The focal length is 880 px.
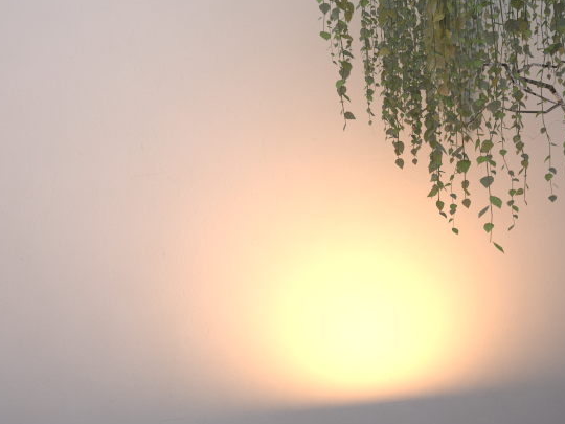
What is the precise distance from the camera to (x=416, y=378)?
3124mm

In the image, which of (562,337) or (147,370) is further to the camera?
(147,370)

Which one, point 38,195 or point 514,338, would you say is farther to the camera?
point 38,195

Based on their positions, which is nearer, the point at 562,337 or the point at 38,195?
the point at 562,337

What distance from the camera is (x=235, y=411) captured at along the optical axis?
3251 millimetres

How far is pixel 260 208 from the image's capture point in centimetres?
319

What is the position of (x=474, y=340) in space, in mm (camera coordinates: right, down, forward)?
(680, 457, 3077)

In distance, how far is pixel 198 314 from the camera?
325 cm

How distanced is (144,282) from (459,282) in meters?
1.10

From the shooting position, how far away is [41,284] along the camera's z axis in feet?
11.0

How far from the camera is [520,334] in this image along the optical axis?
3.04m

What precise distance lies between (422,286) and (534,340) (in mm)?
454

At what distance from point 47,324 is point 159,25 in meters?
1.10

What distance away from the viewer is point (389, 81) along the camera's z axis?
2.72m

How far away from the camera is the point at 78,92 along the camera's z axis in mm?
3267

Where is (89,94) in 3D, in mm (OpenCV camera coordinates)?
(-634, -383, 3263)

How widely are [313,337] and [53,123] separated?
114cm

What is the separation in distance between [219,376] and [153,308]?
0.33m

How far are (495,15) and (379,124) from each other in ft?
2.88

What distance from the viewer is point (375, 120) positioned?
122 inches

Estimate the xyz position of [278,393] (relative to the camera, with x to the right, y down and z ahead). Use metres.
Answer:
(-0.01, 0.65, 3.22)
